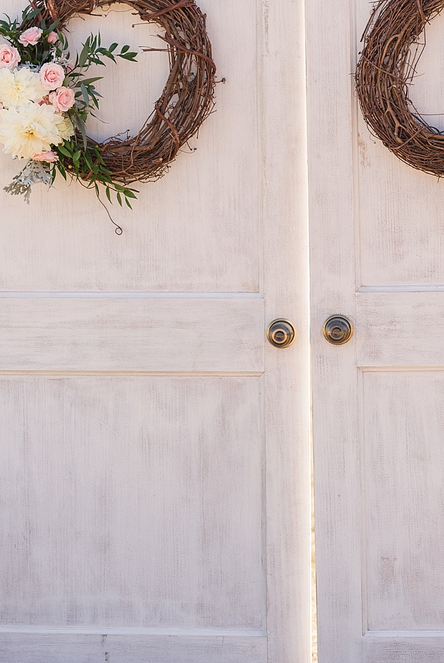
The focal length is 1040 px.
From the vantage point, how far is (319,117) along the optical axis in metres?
2.76

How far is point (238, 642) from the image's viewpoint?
2985 mm

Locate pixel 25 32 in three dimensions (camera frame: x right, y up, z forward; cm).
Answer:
(-53, 79, 273)

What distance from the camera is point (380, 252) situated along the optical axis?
9.21 ft

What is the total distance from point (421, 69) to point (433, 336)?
0.72 m

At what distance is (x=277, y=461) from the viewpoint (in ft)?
9.62

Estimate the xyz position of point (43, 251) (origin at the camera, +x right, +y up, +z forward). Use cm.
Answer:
(-51, 23, 299)

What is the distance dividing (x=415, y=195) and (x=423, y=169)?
0.31 feet

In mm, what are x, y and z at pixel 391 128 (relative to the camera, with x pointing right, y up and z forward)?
(448, 534, 2682)

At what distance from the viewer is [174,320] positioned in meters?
2.93

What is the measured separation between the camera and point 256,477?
295 cm

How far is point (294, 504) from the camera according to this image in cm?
294

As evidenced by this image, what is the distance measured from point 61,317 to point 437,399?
1.07 m

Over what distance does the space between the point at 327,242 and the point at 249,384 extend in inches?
17.9

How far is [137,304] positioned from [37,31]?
79 centimetres

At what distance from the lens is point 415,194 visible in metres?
2.77

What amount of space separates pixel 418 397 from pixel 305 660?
0.78 meters

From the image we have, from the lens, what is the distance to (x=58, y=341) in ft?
9.84
